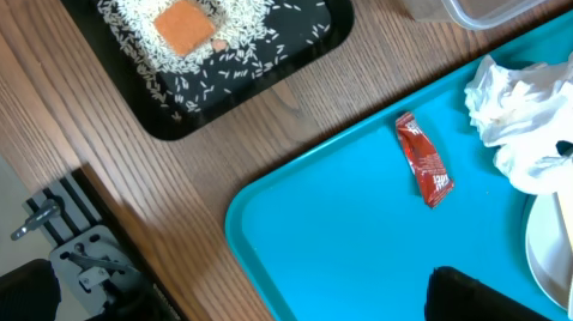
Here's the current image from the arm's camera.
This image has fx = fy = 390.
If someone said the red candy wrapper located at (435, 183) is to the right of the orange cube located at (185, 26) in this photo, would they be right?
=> Yes
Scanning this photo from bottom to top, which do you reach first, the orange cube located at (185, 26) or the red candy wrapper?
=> The red candy wrapper
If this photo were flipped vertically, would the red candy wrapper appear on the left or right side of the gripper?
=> Right
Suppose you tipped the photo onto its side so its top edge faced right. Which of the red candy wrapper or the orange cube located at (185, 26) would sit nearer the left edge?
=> The red candy wrapper
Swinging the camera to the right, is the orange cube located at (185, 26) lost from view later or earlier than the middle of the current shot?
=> Earlier
